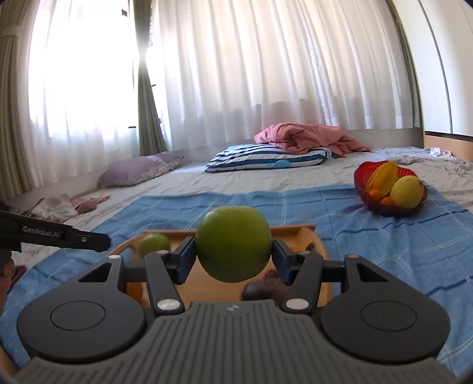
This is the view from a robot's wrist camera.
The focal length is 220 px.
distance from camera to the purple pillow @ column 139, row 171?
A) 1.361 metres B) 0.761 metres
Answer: A
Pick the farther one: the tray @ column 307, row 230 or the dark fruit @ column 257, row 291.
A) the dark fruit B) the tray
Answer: B
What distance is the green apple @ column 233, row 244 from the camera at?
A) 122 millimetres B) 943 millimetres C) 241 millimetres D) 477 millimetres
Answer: A
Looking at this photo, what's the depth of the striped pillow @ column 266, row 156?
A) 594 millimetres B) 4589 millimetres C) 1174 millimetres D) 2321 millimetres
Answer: C
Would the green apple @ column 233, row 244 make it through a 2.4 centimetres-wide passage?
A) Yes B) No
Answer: B
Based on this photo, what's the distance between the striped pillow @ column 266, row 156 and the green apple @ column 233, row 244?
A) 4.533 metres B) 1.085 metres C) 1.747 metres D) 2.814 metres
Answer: B
